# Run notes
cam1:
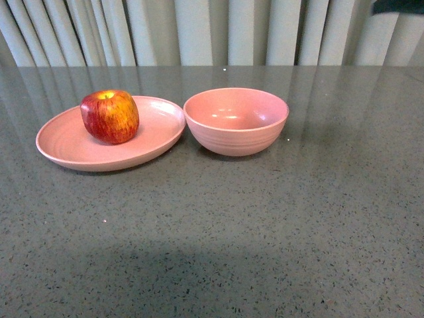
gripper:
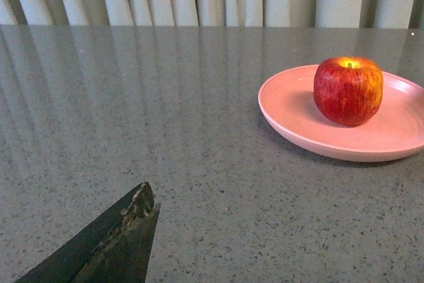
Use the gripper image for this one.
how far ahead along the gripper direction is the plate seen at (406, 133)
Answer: ~20.5 cm
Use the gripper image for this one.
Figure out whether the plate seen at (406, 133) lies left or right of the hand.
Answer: right
